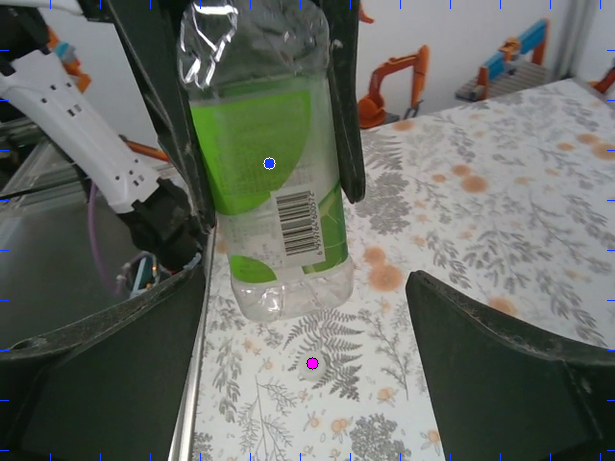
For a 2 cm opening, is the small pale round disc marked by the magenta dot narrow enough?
no
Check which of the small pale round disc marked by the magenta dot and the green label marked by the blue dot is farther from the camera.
the small pale round disc
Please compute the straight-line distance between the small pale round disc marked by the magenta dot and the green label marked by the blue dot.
approx. 36.1 cm
